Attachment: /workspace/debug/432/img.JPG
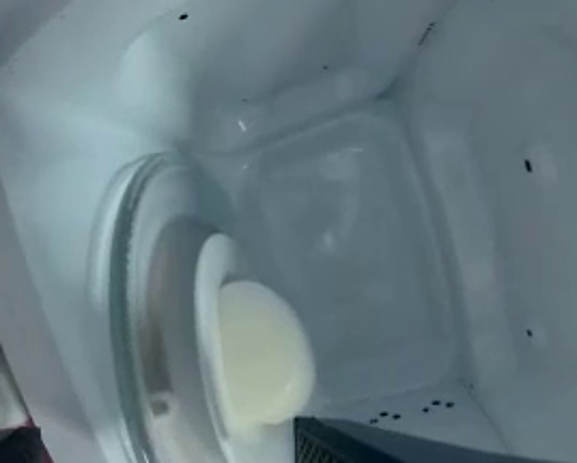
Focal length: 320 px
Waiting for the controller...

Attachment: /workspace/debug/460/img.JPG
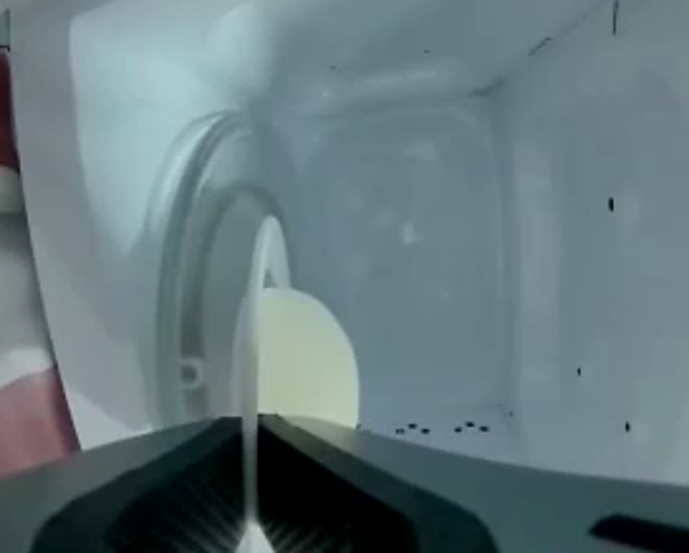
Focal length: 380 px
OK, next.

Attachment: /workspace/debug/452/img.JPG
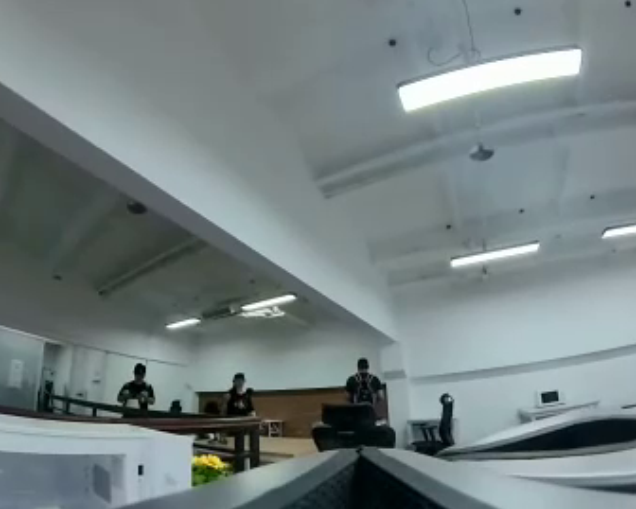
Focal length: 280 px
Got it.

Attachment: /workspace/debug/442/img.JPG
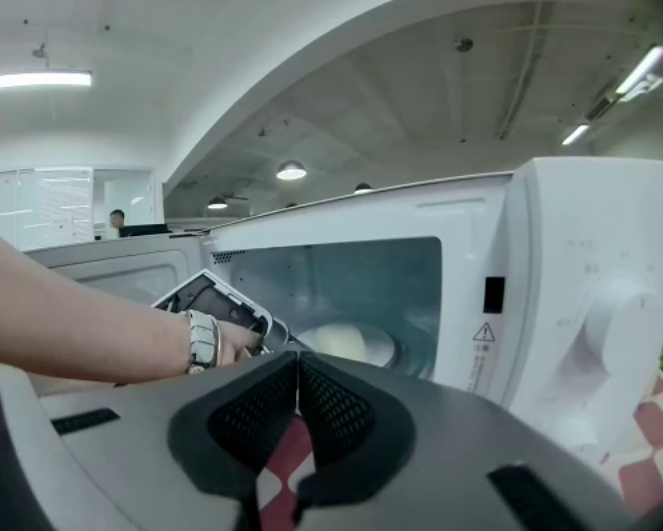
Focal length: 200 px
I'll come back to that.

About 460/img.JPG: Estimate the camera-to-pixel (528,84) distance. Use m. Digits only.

0.260

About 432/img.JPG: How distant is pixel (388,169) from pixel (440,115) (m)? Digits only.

0.068

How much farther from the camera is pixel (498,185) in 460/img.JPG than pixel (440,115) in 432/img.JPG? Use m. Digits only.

0.059

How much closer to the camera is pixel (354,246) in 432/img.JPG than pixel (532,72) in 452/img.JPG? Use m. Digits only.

1.053

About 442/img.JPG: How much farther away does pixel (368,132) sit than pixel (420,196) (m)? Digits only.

4.370

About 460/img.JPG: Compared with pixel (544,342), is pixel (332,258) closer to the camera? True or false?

false

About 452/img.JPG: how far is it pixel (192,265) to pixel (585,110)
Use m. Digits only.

5.795

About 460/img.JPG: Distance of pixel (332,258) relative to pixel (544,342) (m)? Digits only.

0.188

